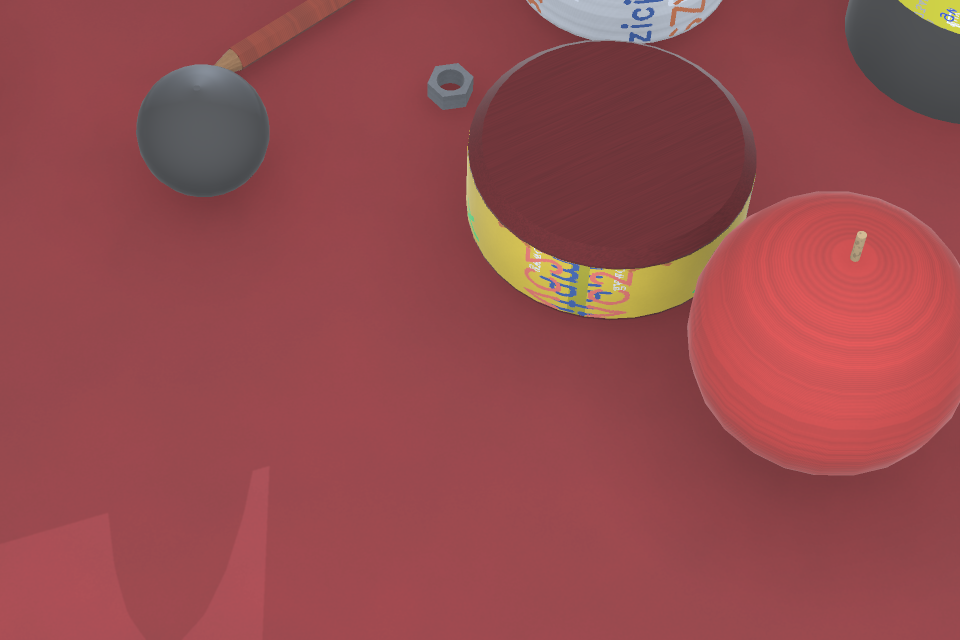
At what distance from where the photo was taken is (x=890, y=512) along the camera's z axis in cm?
55.2

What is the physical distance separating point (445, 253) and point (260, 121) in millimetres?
68

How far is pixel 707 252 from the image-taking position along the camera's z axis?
567 millimetres

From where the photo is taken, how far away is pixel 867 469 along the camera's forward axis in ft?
1.74

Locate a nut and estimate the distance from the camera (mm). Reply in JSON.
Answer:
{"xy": [446, 77], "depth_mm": 631}

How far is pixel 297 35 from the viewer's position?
2.104 ft

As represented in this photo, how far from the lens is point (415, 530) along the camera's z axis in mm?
545

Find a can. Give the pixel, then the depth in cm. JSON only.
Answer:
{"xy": [607, 177], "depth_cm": 57.0}

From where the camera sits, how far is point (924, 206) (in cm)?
61.1

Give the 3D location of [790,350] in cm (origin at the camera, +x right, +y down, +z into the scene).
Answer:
(8.0, 0.8, 50.7)

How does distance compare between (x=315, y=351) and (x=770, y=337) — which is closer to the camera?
(x=770, y=337)

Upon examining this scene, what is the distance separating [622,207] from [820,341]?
0.09 meters

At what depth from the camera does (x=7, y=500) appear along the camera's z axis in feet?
1.80

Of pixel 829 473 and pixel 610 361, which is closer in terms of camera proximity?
pixel 829 473

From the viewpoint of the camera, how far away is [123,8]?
2.127 ft

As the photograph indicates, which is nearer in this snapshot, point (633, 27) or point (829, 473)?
point (829, 473)

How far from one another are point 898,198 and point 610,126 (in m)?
0.10

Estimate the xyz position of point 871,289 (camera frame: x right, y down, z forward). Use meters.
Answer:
(0.100, -0.008, 0.507)

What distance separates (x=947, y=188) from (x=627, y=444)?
139 mm
